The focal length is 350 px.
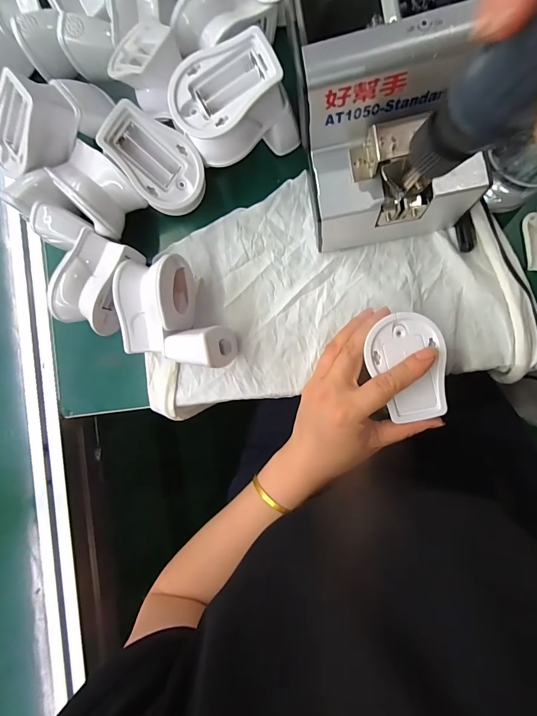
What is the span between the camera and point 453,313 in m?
0.325

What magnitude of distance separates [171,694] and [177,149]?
398 mm

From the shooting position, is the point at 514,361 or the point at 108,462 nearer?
the point at 514,361

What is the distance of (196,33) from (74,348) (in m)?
0.341

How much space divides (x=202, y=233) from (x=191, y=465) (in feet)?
2.942

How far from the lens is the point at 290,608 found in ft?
0.699

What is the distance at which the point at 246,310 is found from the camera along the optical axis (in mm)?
358

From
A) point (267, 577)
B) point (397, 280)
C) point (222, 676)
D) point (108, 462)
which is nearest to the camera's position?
point (222, 676)

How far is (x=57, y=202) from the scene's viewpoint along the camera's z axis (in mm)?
336

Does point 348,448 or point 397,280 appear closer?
point 348,448

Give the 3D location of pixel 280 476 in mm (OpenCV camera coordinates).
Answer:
(11, 111, 328)

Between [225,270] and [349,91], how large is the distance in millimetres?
189

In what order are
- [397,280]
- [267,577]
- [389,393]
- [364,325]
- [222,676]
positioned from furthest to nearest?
[397,280]
[364,325]
[389,393]
[267,577]
[222,676]

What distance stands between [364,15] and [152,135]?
18.6cm

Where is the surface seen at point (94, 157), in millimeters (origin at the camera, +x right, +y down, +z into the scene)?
(-162, -188, 326)

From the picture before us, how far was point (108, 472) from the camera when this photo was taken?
0.950 m

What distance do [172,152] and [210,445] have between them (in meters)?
0.962

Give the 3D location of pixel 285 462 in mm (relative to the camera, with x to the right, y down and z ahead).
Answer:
(16, 98, 328)

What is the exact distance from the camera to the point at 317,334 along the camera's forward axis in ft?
1.130

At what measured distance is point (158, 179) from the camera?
0.318 m

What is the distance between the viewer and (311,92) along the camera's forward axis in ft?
0.707

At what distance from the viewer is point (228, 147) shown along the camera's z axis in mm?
308

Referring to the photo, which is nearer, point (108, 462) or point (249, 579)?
point (249, 579)
